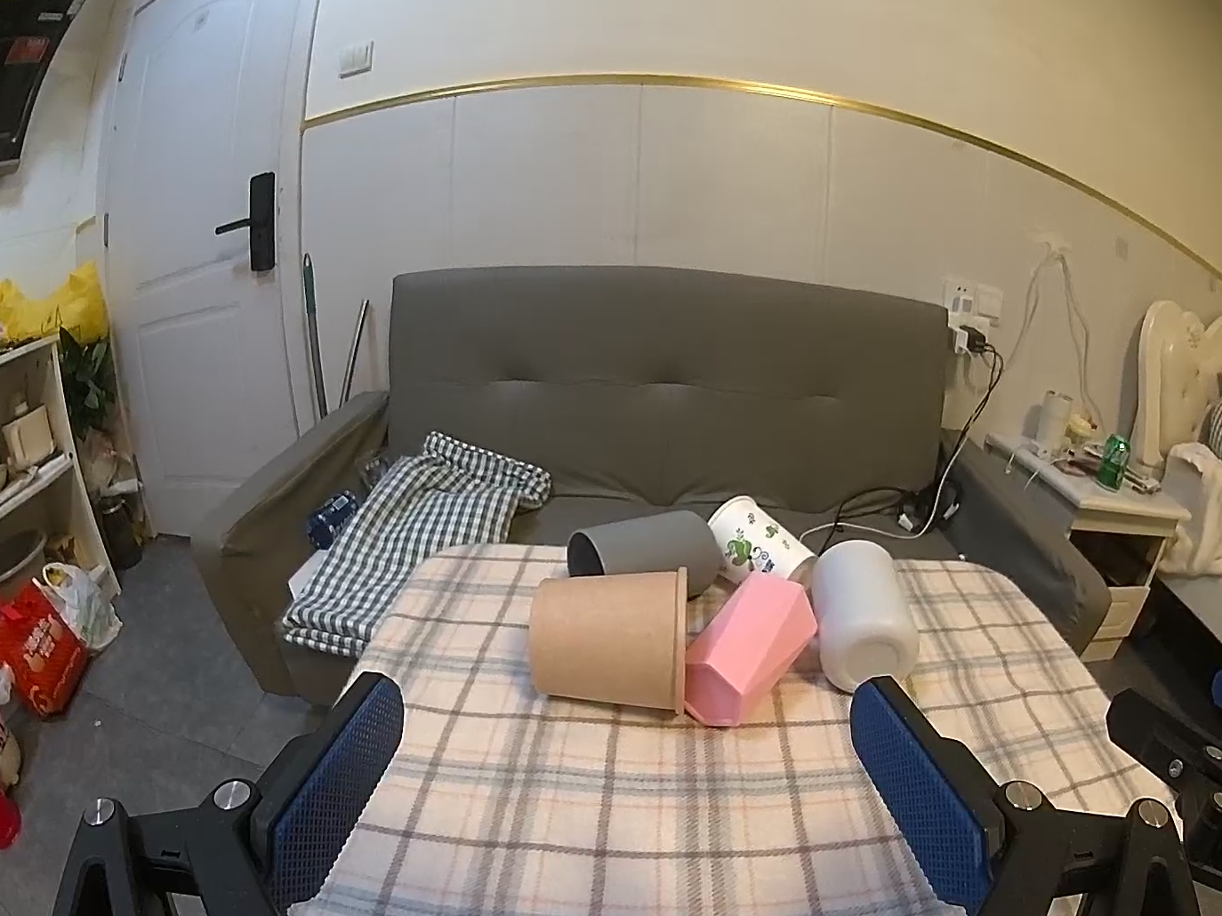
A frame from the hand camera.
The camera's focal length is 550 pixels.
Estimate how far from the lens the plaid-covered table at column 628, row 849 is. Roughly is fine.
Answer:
24 centimeters, roughly.
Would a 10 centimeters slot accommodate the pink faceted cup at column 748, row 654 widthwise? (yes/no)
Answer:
yes
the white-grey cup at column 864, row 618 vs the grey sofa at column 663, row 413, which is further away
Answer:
I'd go with the grey sofa.
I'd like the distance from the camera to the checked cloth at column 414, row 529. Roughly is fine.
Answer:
The depth is 82 centimeters.
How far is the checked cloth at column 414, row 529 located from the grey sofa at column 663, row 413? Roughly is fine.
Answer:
Around 50 centimeters.
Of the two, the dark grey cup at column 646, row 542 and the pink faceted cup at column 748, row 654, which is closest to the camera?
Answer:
It's the pink faceted cup.
